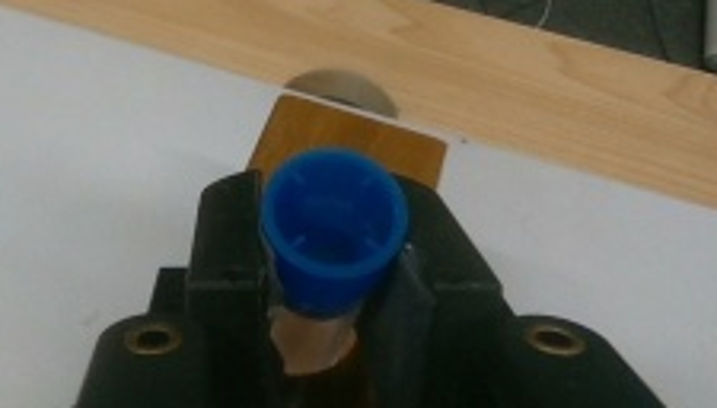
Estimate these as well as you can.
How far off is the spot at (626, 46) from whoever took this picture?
1330 mm
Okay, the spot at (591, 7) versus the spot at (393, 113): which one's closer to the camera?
the spot at (393, 113)
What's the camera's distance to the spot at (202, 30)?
298 mm
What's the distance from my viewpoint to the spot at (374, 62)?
304 mm
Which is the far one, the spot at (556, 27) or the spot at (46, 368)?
the spot at (556, 27)
